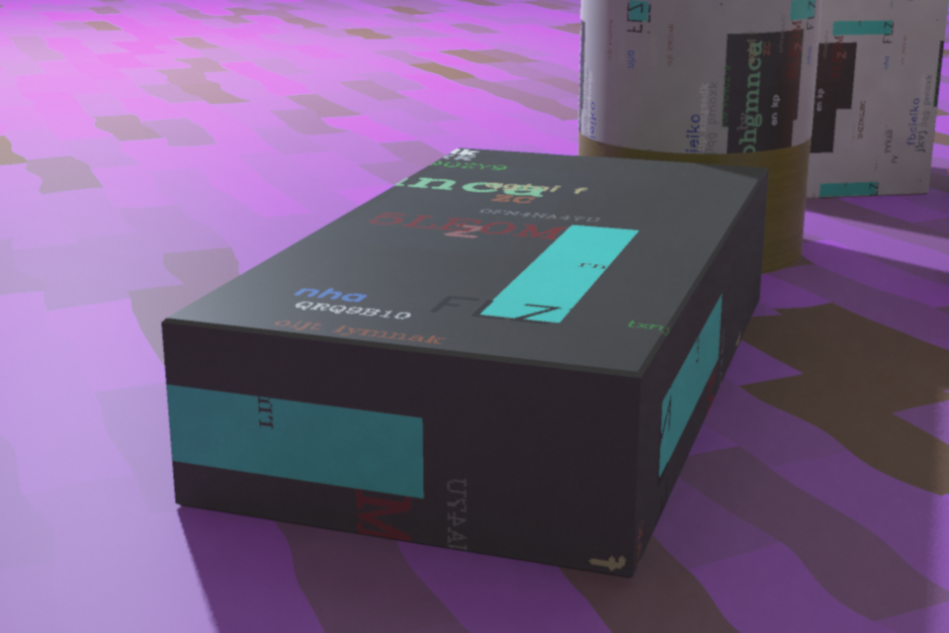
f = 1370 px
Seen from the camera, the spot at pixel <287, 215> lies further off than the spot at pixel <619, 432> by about 266 millimeters.
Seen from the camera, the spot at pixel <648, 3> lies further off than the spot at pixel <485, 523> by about 152 millimeters.
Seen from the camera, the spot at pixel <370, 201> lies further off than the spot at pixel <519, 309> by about 86 millimeters.
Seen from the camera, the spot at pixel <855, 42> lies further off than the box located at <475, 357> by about 266 millimeters.
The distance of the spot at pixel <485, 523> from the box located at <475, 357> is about 33 millimeters.
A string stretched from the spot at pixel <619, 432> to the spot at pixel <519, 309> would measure 40 millimeters.
